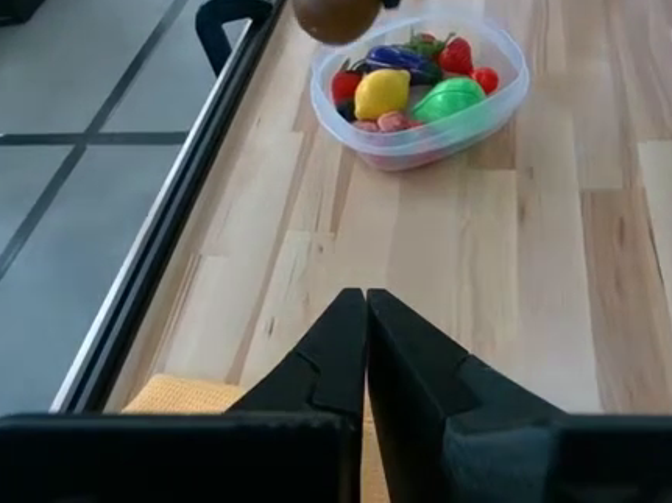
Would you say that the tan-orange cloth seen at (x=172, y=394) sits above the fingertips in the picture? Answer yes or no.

no

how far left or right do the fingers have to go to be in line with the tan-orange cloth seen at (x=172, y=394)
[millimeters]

left 114 millimeters

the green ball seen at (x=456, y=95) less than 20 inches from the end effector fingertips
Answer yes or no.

yes

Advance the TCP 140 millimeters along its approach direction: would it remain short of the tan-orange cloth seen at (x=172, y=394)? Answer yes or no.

yes

